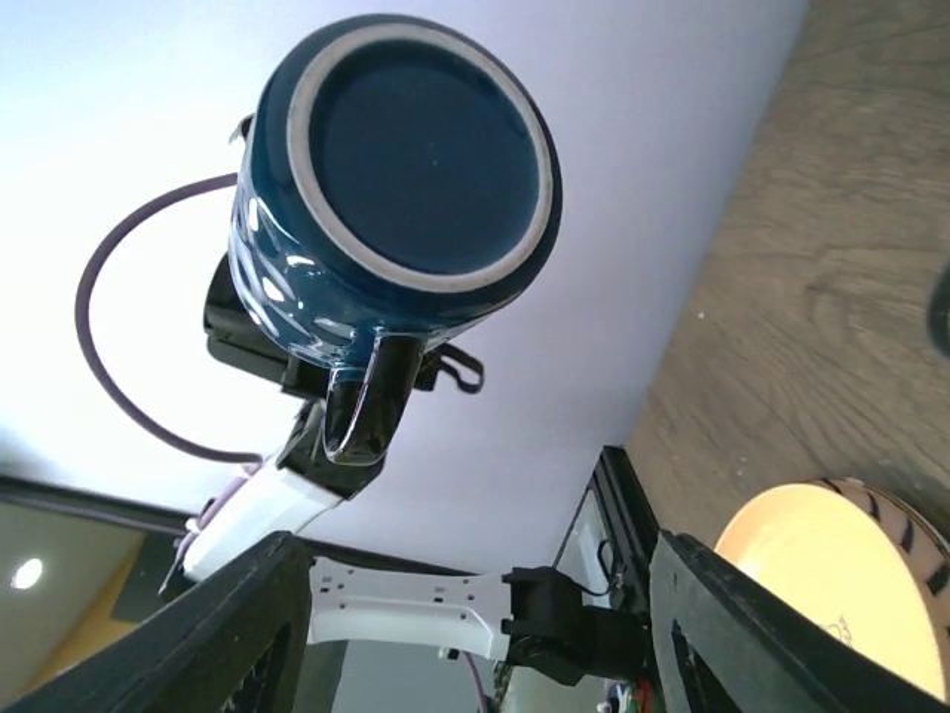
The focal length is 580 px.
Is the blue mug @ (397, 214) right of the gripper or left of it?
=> Going by the photo, left.
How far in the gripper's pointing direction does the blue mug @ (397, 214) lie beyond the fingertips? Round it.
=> Around 7 centimetres to go.
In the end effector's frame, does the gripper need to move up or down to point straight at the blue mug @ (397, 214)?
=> You'd move up.
